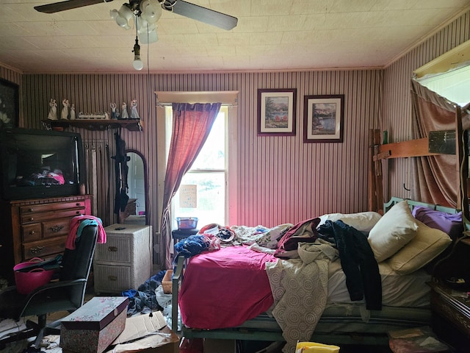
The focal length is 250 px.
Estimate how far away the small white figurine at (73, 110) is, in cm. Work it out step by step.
Edge pixels: (72, 103), (73, 119)
Real size: about 21.4 cm
Size in the image = sqrt((73 - 72)^2 + (119 - 103)^2) = 16 px
Depth = focal length * real size / size in the image = 250 * 21.4 / 16 = 334.4 cm
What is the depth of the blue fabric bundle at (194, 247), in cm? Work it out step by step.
Edge pixels: (174, 253), (208, 240)
Real size: about 31.5 cm
Size in the image = sqrt((208 - 174)^2 + (253 - 240)^2) = 36 px
Depth = focal length * real size / size in the image = 250 * 31.5 / 36 = 218.8 cm
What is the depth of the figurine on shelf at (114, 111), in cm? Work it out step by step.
Edge pixels: (114, 102), (115, 119)
Real size: about 22.2 cm
Size in the image = sqrt((115 - 114)^2 + (119 - 102)^2) = 17 px
Depth = focal length * real size / size in the image = 250 * 22.2 / 17 = 326.5 cm
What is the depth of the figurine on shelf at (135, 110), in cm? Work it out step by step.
Edge pixels: (135, 98), (134, 118)
Real size: about 25.9 cm
Size in the image = sqrt((135 - 134)^2 + (118 - 98)^2) = 20 px
Depth = focal length * real size / size in the image = 250 * 25.9 / 20 = 323.8 cm
